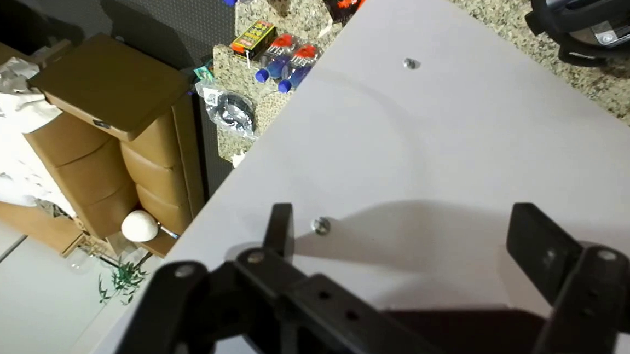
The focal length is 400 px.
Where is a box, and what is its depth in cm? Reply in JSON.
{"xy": [255, 38], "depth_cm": 105.0}
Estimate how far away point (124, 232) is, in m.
3.616
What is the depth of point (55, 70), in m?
2.375
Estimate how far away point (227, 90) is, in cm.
119.5
